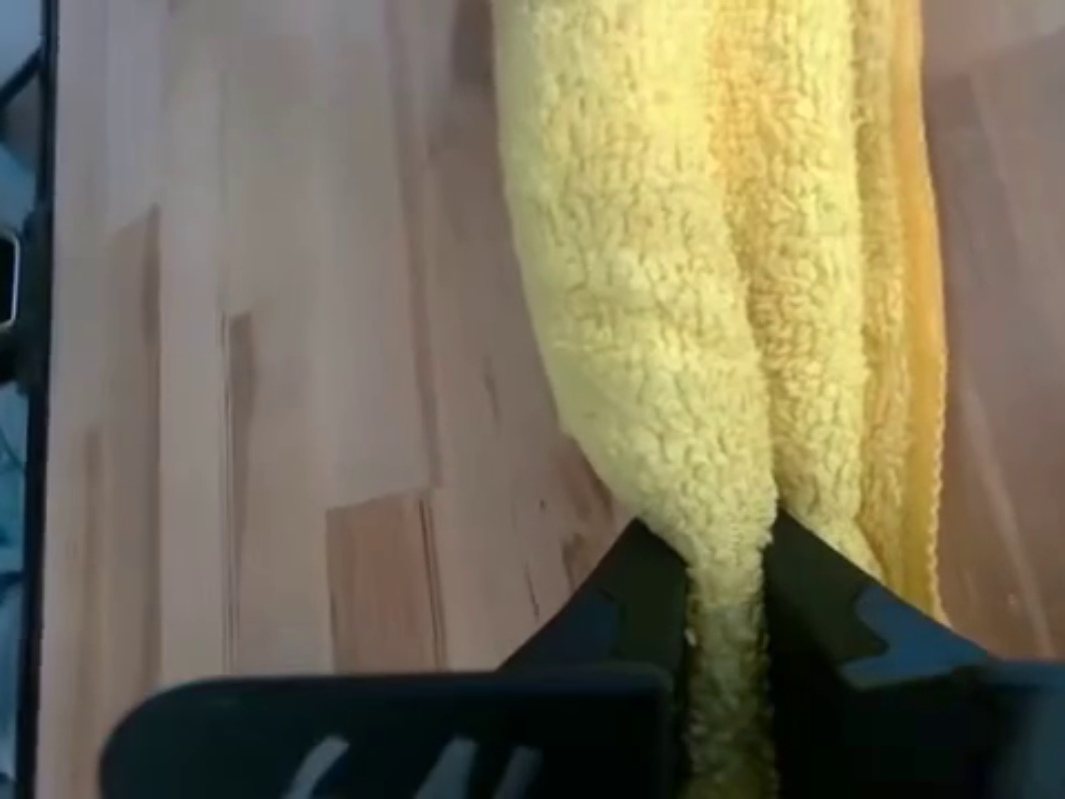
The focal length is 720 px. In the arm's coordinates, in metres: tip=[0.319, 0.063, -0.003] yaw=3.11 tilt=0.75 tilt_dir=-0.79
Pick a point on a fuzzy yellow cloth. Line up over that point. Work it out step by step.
Fuzzy yellow cloth: pixel (717, 189)
Where the gripper would land: (741, 522)
Gap right in the picture ≈ 0.008 m, after correcting for the viewing angle (in raw pixels, the point is left of the landing spot)
Gap up in the picture ≈ 0.047 m
Picture right, in the arm's axes = (cos(yaw), sin(yaw)) = (cos(3.11), sin(3.11)) = (-1.000, 0.032)
Picture up, in the arm's axes = (-sin(yaw), cos(yaw)) = (-0.032, -1.000)
Move = gap right × picture right + gap up × picture up = 0.008 × (-1.000, 0.032) + 0.047 × (-0.032, -1.000) = (-0.010, -0.047) m
Target = tip + move = (0.319, 0.063) + (-0.010, -0.047) = (0.309, 0.016) m
Length of the move = √((-0.010)² + (-0.047)²) = 0.048 m
Lined up to begin with (within 0.02 m)? 0.048 ≥ 0.02, so no
